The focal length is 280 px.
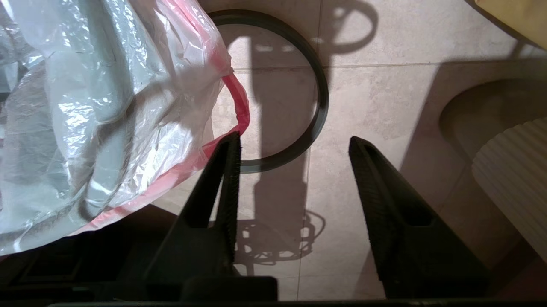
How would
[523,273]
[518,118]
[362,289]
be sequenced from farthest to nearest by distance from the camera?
[362,289] → [523,273] → [518,118]

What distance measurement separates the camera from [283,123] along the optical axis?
0.436 metres

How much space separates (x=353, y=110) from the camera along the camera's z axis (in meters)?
0.428

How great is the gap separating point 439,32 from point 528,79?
0.176 metres

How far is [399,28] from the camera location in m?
0.349

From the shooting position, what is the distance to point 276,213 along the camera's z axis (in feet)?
1.926

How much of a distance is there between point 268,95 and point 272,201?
24.0 cm

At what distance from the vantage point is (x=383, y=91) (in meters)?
0.408

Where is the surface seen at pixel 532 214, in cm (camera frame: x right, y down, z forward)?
(29.0, 6.8, 30.2)

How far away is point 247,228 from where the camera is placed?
0.618 m

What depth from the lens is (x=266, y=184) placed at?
52.6 cm

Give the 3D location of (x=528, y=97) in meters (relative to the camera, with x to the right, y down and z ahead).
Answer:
(0.344, -0.077, 0.363)

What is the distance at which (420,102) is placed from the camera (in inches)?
16.70

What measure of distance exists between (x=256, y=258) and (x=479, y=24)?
25.28 inches

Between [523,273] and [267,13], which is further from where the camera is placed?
[523,273]

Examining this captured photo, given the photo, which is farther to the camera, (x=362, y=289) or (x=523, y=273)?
(x=362, y=289)

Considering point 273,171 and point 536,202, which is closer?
point 536,202

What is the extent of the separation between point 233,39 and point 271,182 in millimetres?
269

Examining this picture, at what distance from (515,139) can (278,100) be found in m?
0.303

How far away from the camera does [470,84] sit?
406 millimetres

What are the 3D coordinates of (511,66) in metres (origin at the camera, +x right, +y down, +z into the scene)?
(0.344, -0.128, 0.390)

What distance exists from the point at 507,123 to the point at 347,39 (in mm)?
228

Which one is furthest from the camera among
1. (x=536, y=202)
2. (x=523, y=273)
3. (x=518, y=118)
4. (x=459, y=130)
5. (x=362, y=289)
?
(x=362, y=289)
